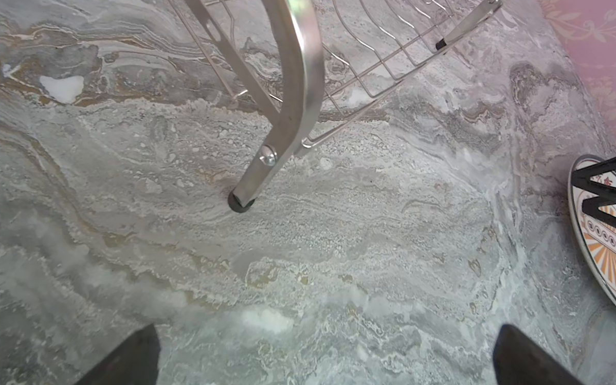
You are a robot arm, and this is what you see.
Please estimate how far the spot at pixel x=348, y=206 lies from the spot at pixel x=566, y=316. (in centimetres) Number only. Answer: 26.7
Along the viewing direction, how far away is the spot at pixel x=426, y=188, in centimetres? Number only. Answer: 31.8
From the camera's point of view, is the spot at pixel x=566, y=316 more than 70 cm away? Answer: No
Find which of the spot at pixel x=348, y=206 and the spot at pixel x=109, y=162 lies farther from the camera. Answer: spot at pixel x=348, y=206
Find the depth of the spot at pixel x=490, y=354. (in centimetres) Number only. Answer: 29.6
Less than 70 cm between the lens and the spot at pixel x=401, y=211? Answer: Yes
